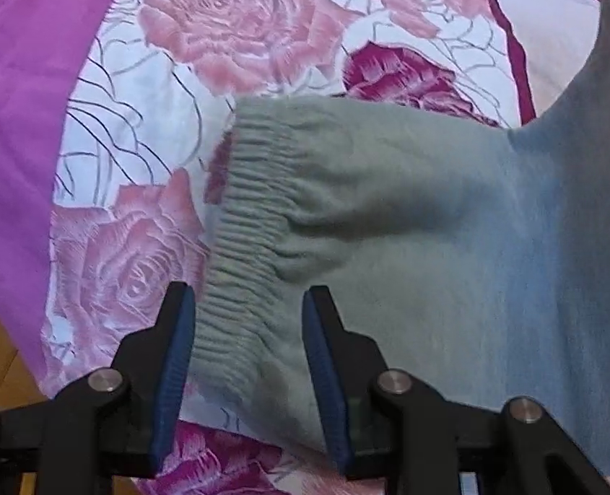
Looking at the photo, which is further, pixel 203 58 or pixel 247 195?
pixel 203 58

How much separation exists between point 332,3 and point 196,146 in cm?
14.1

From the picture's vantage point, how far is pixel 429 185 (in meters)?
0.163

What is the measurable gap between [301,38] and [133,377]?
0.695ft

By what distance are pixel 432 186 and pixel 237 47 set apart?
13.2cm

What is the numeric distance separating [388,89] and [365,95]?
0.055 feet

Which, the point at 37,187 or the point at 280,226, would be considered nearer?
the point at 280,226

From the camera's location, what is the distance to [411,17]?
10.46 inches

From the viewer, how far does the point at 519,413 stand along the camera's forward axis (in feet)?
0.239

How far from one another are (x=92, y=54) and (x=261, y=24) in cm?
9.8

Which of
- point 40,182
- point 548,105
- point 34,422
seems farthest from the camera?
point 548,105

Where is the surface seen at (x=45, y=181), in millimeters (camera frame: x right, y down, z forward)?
(-127, -30, 189)

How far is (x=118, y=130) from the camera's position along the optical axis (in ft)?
0.625

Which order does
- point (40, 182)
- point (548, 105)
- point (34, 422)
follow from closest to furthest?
point (34, 422)
point (40, 182)
point (548, 105)

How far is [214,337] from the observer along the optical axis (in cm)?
15.2

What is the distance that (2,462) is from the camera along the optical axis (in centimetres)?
5.8

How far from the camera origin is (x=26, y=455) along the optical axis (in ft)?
0.199

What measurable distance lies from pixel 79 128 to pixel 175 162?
0.053 m

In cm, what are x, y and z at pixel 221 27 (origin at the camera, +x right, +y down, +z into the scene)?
(-4.5, -12.2, 22.1)

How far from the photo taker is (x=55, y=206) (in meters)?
0.190

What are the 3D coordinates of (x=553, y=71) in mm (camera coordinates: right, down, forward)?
(203, -129, 290)

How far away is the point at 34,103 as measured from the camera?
18.5 cm
